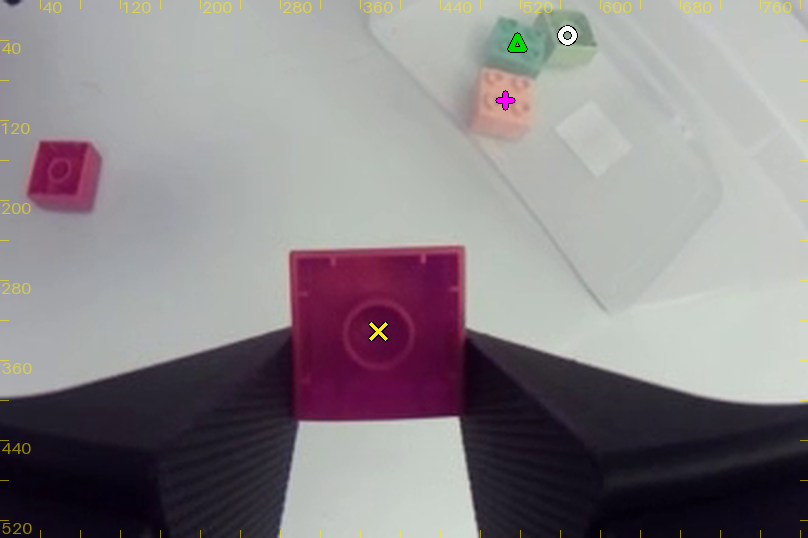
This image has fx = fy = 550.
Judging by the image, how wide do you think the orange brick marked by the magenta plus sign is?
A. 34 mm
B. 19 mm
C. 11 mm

A. 34 mm

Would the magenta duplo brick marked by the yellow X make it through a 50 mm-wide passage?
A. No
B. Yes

B. Yes

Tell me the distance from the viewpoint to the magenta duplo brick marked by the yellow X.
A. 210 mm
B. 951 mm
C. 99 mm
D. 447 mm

C. 99 mm

